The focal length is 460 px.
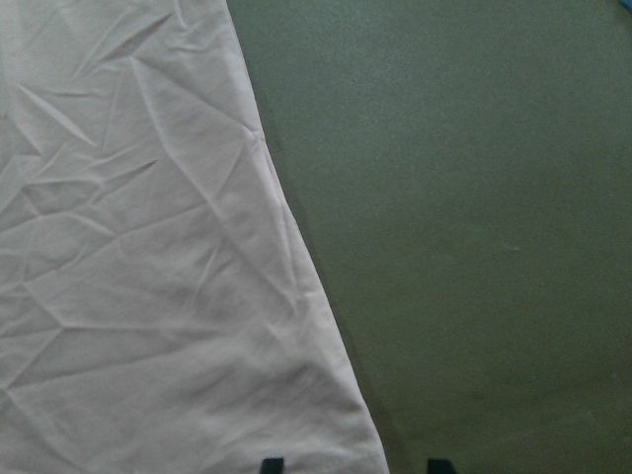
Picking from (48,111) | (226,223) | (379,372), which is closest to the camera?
(379,372)

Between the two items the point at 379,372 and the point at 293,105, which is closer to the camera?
the point at 379,372

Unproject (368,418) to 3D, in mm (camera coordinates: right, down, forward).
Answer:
(18, 65, 162)

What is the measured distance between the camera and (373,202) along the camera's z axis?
18.3 cm

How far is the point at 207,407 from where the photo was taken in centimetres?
17.0

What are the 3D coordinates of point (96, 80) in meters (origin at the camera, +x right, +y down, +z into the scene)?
(-0.103, -0.073, 0.213)

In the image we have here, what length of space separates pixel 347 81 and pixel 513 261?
102 millimetres

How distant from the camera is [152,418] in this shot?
17.2 cm

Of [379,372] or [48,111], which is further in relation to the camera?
[48,111]

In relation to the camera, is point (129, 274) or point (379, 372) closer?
point (379, 372)

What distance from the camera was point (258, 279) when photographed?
0.588 feet

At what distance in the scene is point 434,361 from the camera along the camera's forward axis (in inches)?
6.50

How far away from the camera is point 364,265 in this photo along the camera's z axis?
17.7cm

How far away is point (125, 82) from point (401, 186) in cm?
13.5

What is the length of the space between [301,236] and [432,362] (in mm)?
69

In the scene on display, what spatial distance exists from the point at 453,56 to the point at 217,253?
0.13m

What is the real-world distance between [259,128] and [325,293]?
0.253ft

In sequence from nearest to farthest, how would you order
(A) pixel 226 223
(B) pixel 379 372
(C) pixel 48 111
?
(B) pixel 379 372 < (A) pixel 226 223 < (C) pixel 48 111

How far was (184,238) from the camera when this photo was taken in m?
0.19

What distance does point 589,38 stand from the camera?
19.1 cm

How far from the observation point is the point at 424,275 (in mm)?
174

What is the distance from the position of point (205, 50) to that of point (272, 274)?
0.11 m

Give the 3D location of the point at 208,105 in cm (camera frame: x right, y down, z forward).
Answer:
(-4.8, -5.8, 20.2)
